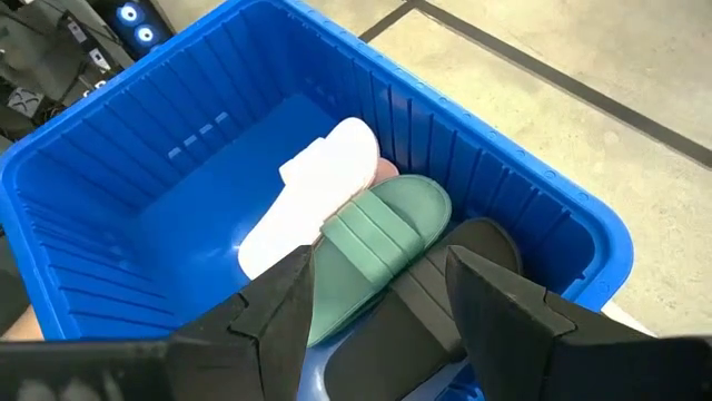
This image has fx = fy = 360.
Which direction and how far sideways to align the fingertips with the black slide at (404, 344)?
[1] left 1.6 inches [2] right 1.6 inches
2
What's the camera depth reading for the wide strap?
[1] 15.2 inches [2] 9.5 inches
1
What is the depth value of the black slide at (404, 344)?
[1] 4.6 inches [2] 14.5 inches [3] 8.2 inches [4] 25.8 inches
2
